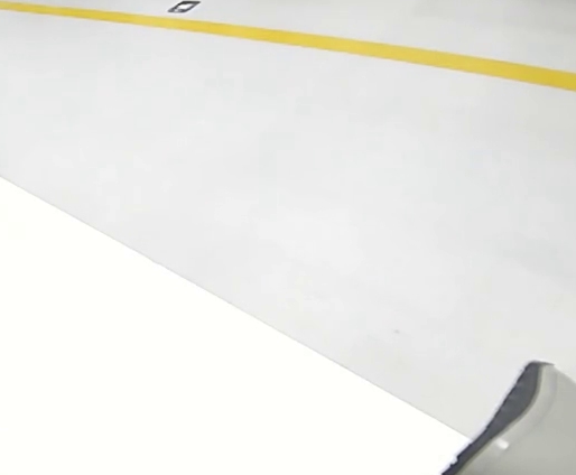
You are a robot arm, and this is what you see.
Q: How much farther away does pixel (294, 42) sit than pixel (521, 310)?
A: About 2.9 feet.
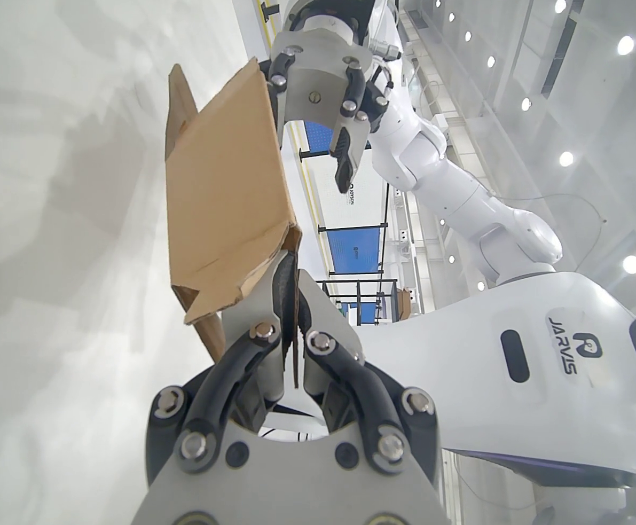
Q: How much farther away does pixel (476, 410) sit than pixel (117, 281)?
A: About 0.5 feet.
